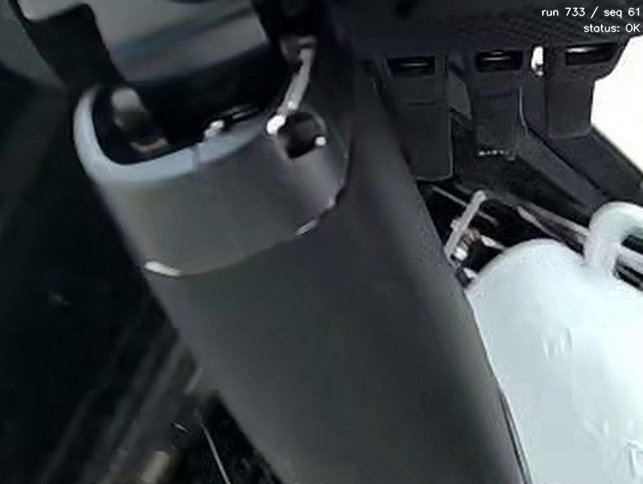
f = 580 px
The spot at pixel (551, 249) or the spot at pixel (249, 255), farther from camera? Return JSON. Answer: {"value": "spot at pixel (551, 249)"}
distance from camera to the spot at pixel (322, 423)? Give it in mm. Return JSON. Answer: {"value_mm": 75}
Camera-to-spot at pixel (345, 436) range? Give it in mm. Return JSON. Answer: {"value_mm": 76}
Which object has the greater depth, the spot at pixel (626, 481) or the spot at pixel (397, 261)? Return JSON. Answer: {"value": "spot at pixel (626, 481)"}
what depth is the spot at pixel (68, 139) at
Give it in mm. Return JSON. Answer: {"value_mm": 158}
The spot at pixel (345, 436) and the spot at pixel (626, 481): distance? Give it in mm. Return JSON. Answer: {"value_mm": 129}
